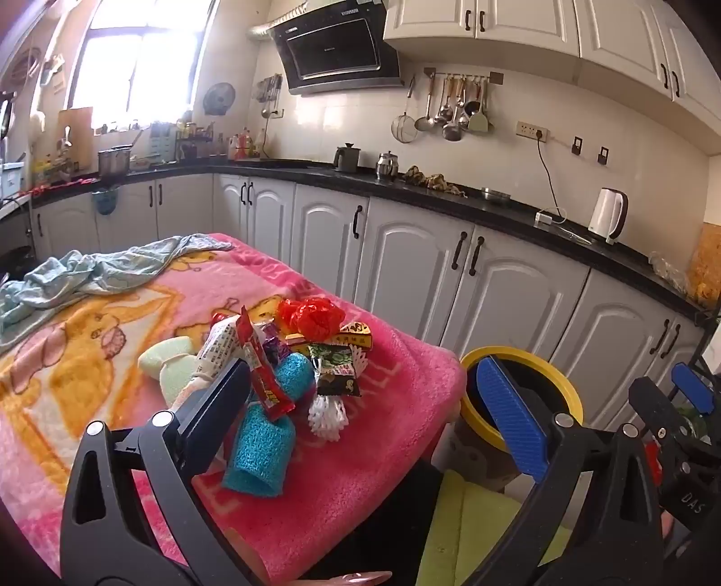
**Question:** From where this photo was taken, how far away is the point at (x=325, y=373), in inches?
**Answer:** It's 10.8 inches away.

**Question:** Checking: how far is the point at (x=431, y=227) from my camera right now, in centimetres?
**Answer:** 87.5 centimetres or so.

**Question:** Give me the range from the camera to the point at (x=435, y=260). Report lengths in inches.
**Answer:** 35.5 inches from the camera.

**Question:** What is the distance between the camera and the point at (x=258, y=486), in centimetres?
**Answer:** I'd say 17.5 centimetres.

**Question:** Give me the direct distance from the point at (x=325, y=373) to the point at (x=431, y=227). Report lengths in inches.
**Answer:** About 28.2 inches, straight-line.

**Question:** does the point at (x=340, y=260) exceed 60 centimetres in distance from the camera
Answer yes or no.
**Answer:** Yes.

